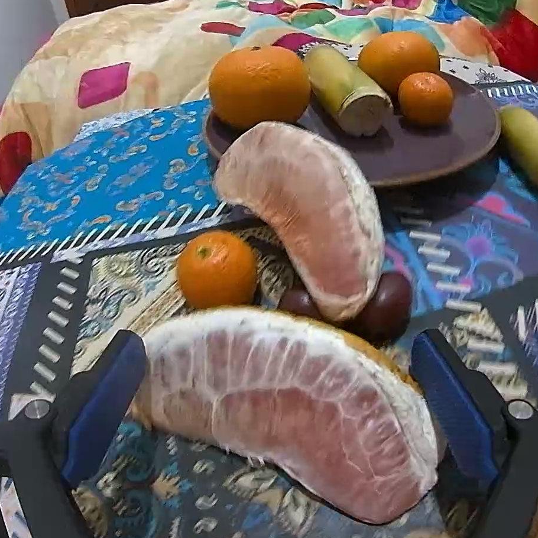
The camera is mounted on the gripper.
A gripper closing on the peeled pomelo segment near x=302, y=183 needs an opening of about 0.04 metres.
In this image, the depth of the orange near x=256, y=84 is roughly 0.20 metres.
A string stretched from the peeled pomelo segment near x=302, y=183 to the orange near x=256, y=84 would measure 0.09 metres.
